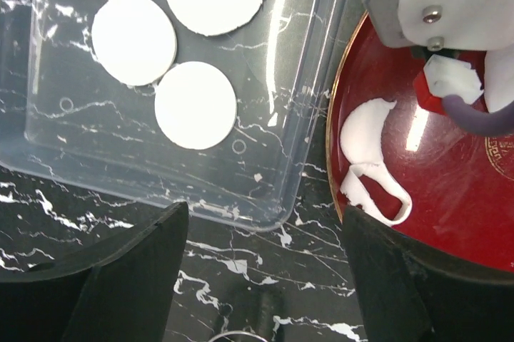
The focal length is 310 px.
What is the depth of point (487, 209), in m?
0.230
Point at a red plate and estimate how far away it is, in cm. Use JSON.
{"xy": [491, 188], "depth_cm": 22.7}
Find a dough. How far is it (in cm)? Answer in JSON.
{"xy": [134, 39], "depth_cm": 22.7}
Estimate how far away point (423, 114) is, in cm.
22.0
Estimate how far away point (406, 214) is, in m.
0.226
